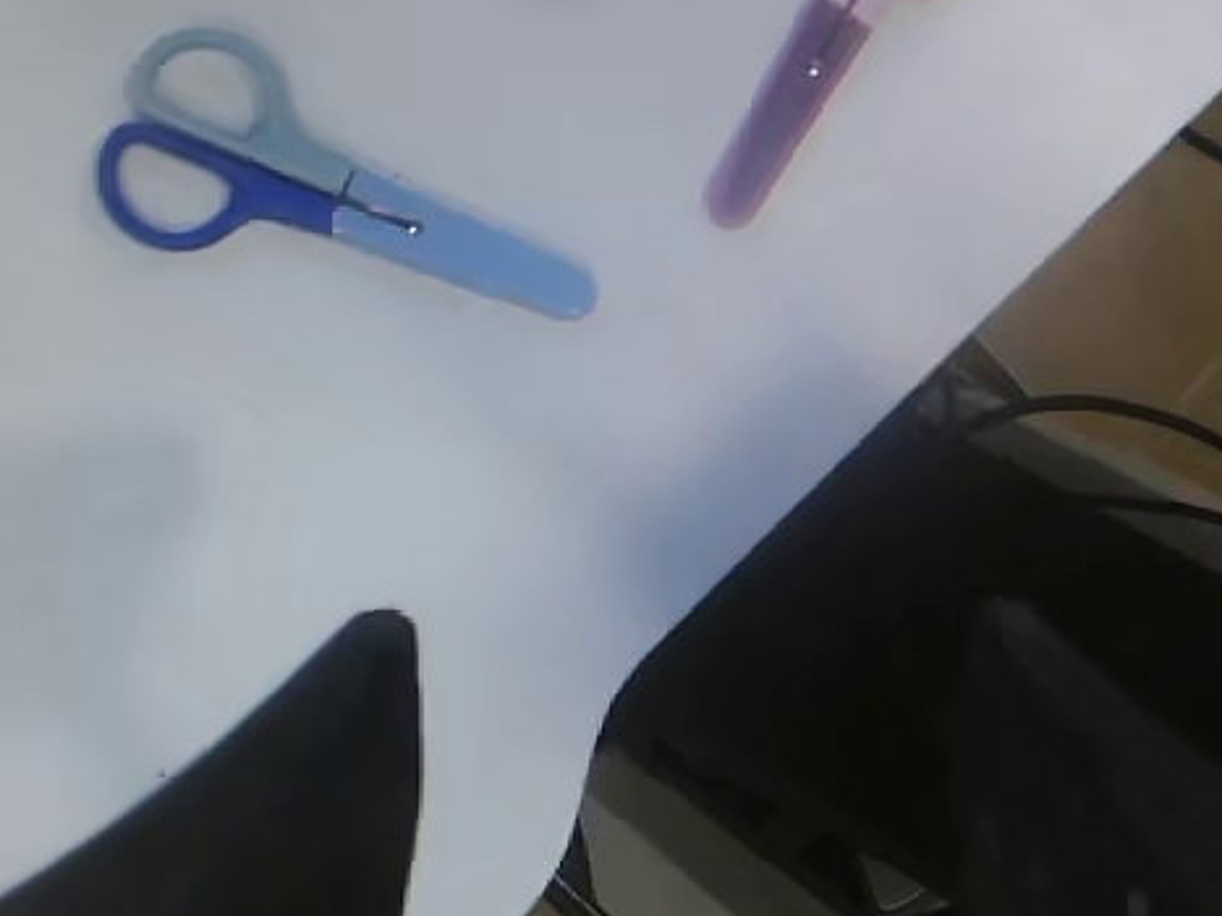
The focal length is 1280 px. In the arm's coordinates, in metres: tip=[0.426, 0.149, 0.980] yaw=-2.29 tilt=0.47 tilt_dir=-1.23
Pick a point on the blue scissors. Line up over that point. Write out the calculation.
Blue scissors: at (331, 205)
Spot straight below the gripper: (471, 513)
Gap right in the picture ≈ -0.037 m
Gap up in the picture ≈ 0.077 m
Picture right, in the arm's axes = (cos(yaw), sin(yaw)) = (cos(-2.29), sin(-2.29)) = (-0.659, -0.752)
Picture up, in the arm's axes = (-sin(yaw), cos(yaw)) = (0.752, -0.659)
Move = gap right * picture right + gap up * picture up = -0.037 * (-0.659, -0.752) + 0.077 * (0.752, -0.659) = (0.082, -0.023) m
New position = tip + move = (0.426, 0.149) + (0.082, -0.023) = (0.508, 0.126) m
Length of the move = sqrt(0.082^2 + (-0.023)^2) = 0.085 m
Lined up before moving (within 0.02 m)? 0.085 >= 0.02, so no
